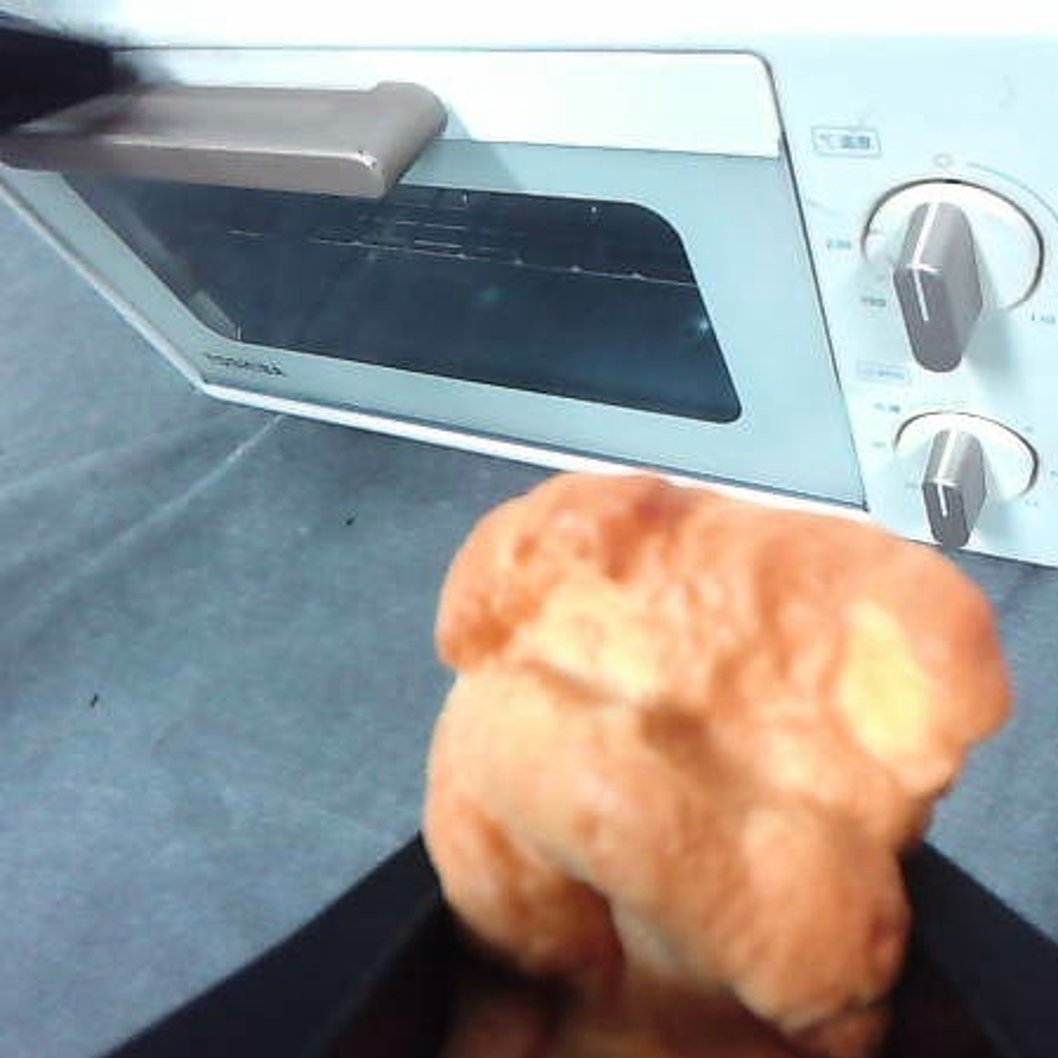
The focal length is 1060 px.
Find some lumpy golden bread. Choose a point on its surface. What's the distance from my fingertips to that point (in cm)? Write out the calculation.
Where the fingertips would meet: at (668, 817), depth ≈ 12.3 cm
Lumpy golden bread: at (712, 734), depth ≈ 9.3 cm
Ahead = object depth - fingertip depth = 9.3 - 12.3 = -3.0 cm
Right of the fingertips ≈ 0.4 cm
Down from the fingertips ≈ -1.5 cm
Total distance = √(ahead² + right² + down²) = √((-3.0)² + 0.4² + (-1.5)²) = 3.4 cm
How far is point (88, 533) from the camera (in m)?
0.483
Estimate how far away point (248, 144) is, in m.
0.248
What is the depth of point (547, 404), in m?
0.371
